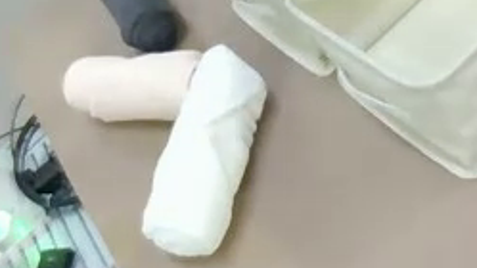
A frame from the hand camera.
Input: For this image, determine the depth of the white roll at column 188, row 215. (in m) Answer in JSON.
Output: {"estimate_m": 0.652}
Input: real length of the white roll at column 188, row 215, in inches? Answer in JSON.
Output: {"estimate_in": 8.6}
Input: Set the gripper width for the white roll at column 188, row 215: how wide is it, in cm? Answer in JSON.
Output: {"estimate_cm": 8.2}
